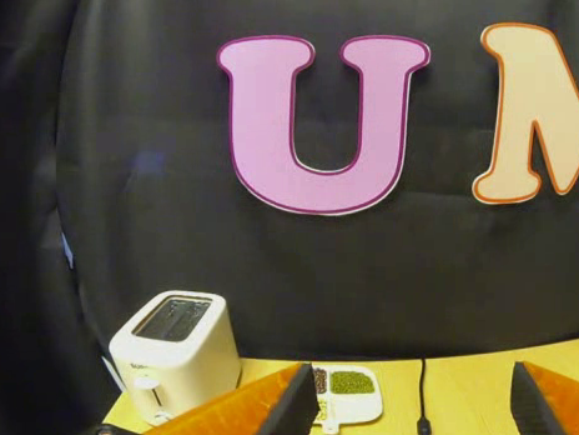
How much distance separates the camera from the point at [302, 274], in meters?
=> About 0.63 meters.
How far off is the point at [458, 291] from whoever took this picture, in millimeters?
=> About 603 millimeters.
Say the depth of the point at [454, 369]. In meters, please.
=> About 0.60 meters.
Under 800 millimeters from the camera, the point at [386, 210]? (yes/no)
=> Yes.
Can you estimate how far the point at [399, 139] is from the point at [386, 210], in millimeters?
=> About 120 millimeters.
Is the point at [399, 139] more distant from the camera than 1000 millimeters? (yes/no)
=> No.
